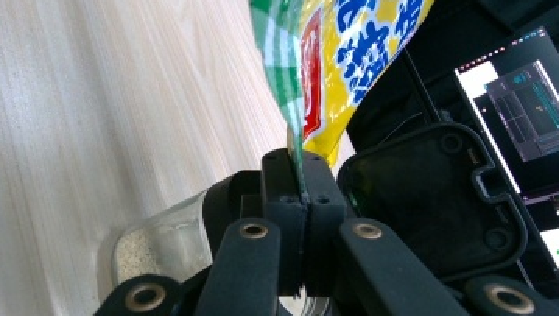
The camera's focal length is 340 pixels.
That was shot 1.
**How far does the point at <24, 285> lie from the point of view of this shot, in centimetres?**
~12.7 centimetres

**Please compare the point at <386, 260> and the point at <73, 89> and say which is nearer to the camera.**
the point at <386, 260>

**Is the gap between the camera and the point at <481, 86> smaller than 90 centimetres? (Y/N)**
N

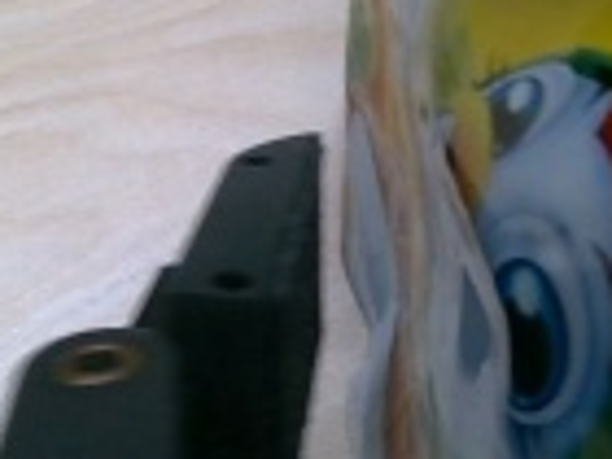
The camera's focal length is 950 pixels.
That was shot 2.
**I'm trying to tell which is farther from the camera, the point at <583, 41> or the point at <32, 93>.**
the point at <32, 93>

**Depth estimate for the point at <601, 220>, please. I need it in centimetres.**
~5.5 centimetres

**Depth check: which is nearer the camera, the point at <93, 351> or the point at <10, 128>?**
the point at <93, 351>

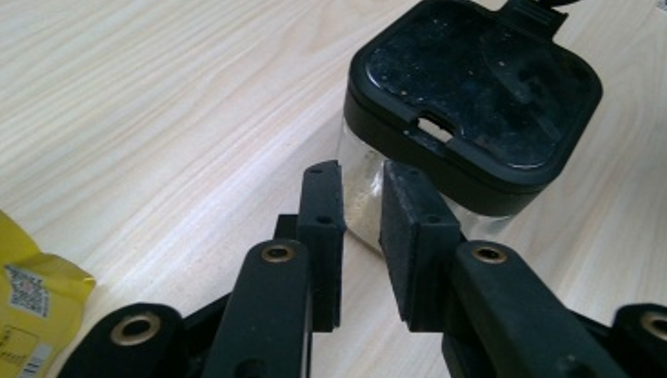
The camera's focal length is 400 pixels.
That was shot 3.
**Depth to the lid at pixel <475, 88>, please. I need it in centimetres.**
~12.8 centimetres

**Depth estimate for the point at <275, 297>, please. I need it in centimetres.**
~6.2 centimetres

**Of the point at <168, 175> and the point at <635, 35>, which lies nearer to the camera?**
the point at <168, 175>

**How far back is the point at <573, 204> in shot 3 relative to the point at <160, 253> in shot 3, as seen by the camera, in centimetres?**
~4.0 centimetres

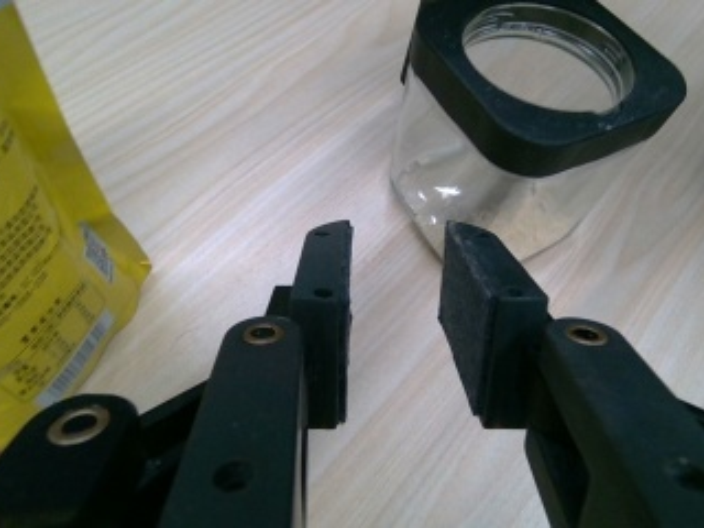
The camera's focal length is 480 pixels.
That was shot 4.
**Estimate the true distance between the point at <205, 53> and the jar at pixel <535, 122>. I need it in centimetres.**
~20.4 centimetres

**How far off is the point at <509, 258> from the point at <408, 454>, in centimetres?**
~10.0 centimetres

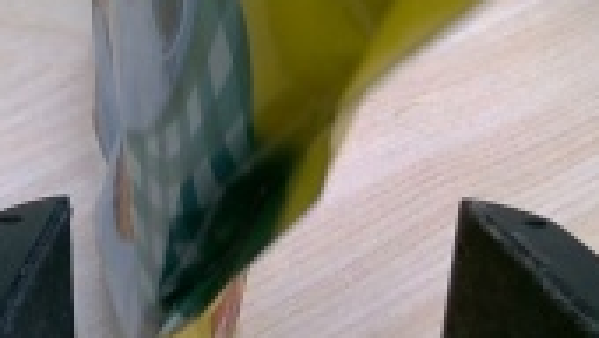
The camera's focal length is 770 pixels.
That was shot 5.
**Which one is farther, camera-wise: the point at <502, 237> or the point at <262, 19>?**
the point at <502, 237>

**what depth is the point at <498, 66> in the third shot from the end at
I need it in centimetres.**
~13.5 centimetres

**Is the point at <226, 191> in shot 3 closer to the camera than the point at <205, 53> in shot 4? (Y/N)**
Y

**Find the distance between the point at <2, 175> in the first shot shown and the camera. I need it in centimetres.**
~13.5 centimetres

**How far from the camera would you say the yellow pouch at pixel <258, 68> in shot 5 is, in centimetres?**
~6.9 centimetres

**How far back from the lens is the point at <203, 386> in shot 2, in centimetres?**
~8.3 centimetres

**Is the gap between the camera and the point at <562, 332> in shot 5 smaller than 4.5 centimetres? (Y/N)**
N

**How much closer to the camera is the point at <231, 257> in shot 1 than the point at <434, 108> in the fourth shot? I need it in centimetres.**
10.0 centimetres

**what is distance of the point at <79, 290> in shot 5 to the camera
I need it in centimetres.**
~15.0 centimetres

